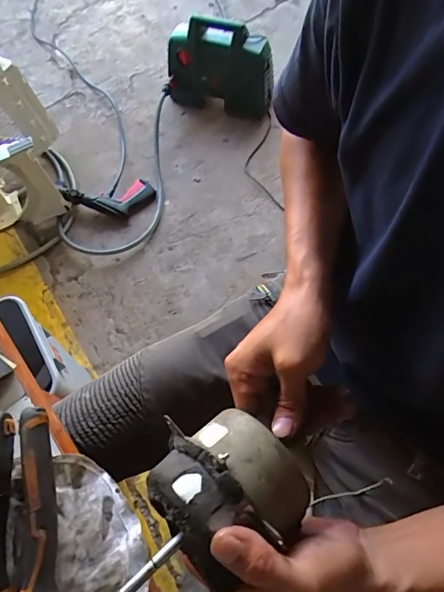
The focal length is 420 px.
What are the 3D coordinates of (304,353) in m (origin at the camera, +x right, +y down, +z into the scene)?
(0.065, 0.046, 0.337)

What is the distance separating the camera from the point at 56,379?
2.377 ft

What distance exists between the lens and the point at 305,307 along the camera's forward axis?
0.358 meters

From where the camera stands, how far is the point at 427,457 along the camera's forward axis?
17.73 inches

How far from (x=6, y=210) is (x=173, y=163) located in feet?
1.816

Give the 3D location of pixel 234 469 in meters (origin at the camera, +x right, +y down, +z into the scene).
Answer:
(0.009, 0.118, 0.286)

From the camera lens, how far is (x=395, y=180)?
29.6cm

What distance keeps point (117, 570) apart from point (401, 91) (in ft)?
1.222

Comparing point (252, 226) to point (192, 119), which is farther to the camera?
point (192, 119)

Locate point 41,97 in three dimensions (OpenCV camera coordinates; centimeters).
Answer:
(-65.9, -72.4, 154.2)

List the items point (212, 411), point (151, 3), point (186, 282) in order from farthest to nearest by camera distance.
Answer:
1. point (151, 3)
2. point (186, 282)
3. point (212, 411)

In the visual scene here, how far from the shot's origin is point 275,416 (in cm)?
35.1

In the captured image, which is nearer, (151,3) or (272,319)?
(272,319)

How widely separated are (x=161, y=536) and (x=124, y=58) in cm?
167.3

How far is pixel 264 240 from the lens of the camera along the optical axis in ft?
4.191

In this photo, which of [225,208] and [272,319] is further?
[225,208]

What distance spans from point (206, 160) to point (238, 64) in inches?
12.25

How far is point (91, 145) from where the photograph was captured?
1.455 m

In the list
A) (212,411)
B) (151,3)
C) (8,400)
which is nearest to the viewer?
(8,400)

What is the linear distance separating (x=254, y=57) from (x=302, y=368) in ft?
4.201

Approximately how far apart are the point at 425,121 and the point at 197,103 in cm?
134.9

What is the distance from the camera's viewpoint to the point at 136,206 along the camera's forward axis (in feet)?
4.366

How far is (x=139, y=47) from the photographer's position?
1713 mm
